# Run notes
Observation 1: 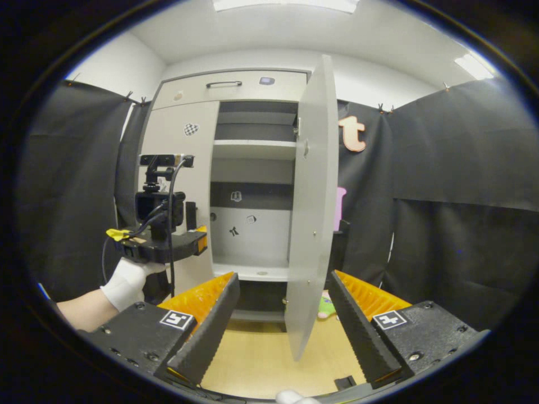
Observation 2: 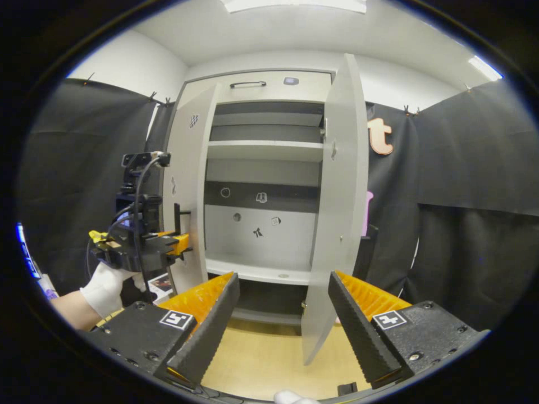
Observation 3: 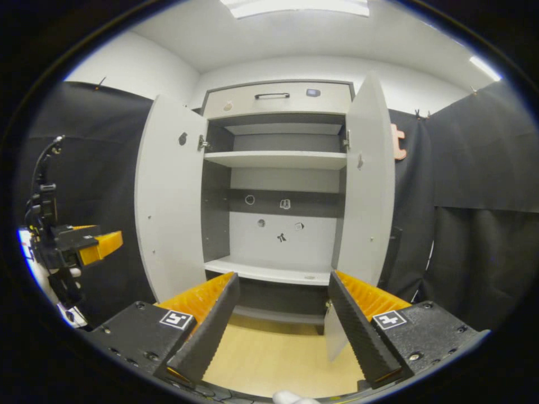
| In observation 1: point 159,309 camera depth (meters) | 0.069 |
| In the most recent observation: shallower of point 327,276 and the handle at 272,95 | handle at 272,95 |
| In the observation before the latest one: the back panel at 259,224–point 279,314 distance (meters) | 0.478 |
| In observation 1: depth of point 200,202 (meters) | 0.489 |
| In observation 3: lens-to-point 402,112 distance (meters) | 0.929 |
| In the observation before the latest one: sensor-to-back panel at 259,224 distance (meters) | 0.859 |
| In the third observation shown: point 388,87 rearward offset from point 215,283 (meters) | 0.827 |
